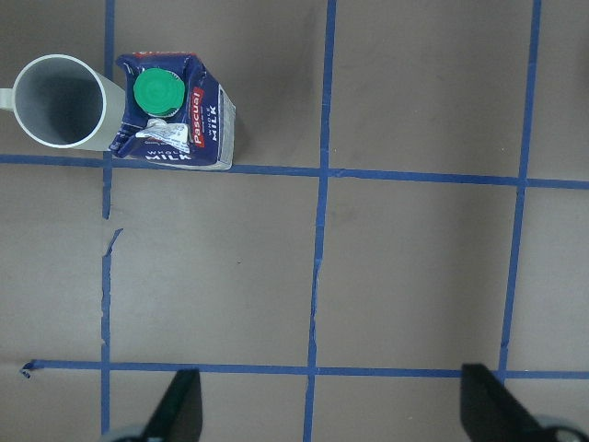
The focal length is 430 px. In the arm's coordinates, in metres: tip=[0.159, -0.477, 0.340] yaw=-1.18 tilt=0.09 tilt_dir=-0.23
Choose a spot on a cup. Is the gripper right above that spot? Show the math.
Cup: at (68, 108)
Going straight down, the gripper lands at: (292, 258)
Offset right in the picture: about -0.245 m
Offset up in the picture: about 0.175 m
Picture right, in the arm's axes = (cos(yaw), sin(yaw)) = (cos(-1.18), sin(-1.18)) = (0.381, -0.925)
Picture up, in the arm's axes = (-sin(yaw), cos(yaw)) = (0.925, 0.381)
Move = offset right * picture right + offset up * picture up = -0.245 * (0.381, -0.925) + 0.175 * (0.925, 0.381) = (0.069, 0.293) m
Goal = tip + move = (0.159, -0.477) + (0.069, 0.293) = (0.228, -0.184) m
Length of the move = sqrt(0.069^2 + 0.293^2) = 0.301 m
Lined up (within 0.02 m)? 0.301 >= 0.02, so no
